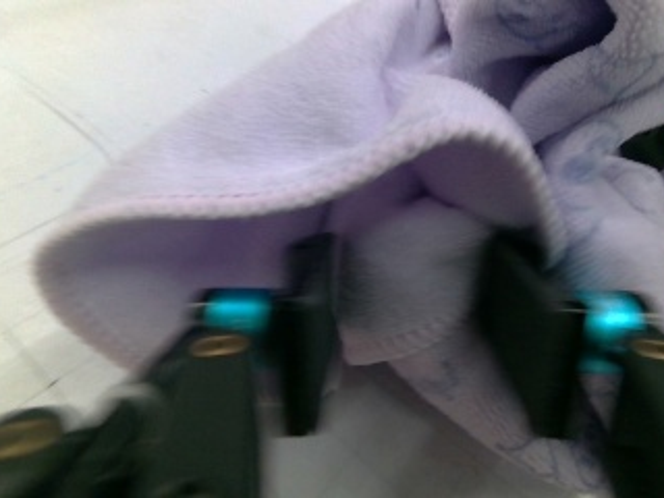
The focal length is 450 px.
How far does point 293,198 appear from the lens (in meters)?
0.08

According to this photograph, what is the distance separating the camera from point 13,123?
0.20 m

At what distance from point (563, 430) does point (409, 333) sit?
33mm

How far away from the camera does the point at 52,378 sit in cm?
12.5

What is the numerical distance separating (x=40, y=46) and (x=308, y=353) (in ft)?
0.85

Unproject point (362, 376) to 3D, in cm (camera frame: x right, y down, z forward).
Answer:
(0.9, 3.7, 12.9)

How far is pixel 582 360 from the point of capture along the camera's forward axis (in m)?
0.07

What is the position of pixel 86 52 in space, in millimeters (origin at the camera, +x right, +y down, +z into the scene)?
(-129, -103, 246)

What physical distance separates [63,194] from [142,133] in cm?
4.4

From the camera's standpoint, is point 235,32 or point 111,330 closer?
point 111,330

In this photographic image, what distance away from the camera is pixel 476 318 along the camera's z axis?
9.3 centimetres

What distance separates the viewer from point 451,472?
11.3cm

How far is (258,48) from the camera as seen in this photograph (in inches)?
10.45

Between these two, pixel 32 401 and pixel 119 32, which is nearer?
pixel 32 401

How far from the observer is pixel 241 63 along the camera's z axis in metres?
0.25

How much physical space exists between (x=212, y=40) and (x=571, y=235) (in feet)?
0.81

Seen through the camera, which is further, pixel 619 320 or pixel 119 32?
pixel 119 32
